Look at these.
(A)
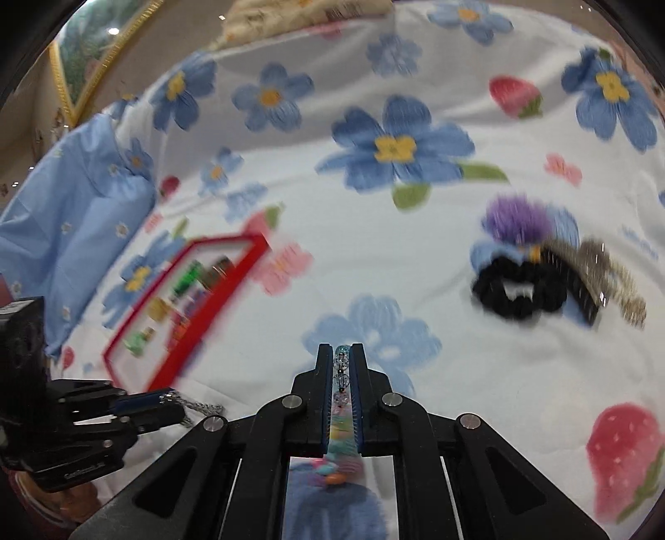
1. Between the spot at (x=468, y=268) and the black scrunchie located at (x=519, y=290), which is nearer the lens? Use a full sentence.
Of the black scrunchie located at (x=519, y=290) and the spot at (x=468, y=268), the one in front from the camera's view is the black scrunchie located at (x=519, y=290).
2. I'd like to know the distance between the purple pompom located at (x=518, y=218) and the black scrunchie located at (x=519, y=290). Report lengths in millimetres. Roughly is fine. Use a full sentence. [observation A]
The distance of the purple pompom located at (x=518, y=218) from the black scrunchie located at (x=519, y=290) is about 93 mm.
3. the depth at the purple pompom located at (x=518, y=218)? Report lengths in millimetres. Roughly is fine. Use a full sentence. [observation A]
Along the camera's viewing axis, the purple pompom located at (x=518, y=218) is 213 mm out.
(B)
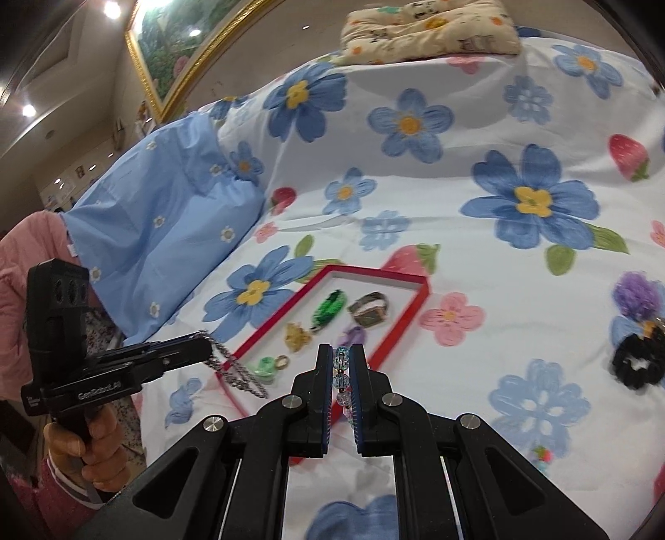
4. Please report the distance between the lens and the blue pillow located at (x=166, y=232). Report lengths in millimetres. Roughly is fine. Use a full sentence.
The camera depth at the blue pillow located at (x=166, y=232) is 710 mm.
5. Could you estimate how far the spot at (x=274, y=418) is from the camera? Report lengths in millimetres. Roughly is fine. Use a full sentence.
The distance from the camera to the spot at (x=274, y=418) is 70 mm.
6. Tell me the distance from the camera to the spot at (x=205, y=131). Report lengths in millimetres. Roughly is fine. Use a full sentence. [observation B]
Looking through the camera, the spot at (x=205, y=131) is about 757 mm away.
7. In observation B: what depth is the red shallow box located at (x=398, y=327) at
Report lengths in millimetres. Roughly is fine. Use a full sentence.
The red shallow box located at (x=398, y=327) lies at roughly 301 mm from the camera.
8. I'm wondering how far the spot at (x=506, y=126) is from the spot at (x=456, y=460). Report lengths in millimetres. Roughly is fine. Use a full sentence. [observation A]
Going straight from the spot at (x=456, y=460) to the spot at (x=506, y=126) covers 528 mm.
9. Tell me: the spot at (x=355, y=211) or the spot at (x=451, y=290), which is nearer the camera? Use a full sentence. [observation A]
The nearer to the camera, of the spot at (x=355, y=211) and the spot at (x=451, y=290), is the spot at (x=451, y=290).
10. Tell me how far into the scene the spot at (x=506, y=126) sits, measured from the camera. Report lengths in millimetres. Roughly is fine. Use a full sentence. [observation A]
Seen from the camera, the spot at (x=506, y=126) lies at a depth of 334 mm.
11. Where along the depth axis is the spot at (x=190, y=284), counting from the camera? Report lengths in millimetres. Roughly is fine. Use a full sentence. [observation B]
The distance from the camera to the spot at (x=190, y=284) is 656 mm.
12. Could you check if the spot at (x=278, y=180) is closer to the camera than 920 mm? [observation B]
Yep.
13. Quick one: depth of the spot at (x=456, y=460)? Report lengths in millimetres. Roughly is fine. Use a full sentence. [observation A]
Along the camera's viewing axis, the spot at (x=456, y=460) is 60 mm out.
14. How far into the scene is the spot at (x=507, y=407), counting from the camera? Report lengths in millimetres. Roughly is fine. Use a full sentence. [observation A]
Relative to the camera, the spot at (x=507, y=407) sits at a depth of 130 mm.
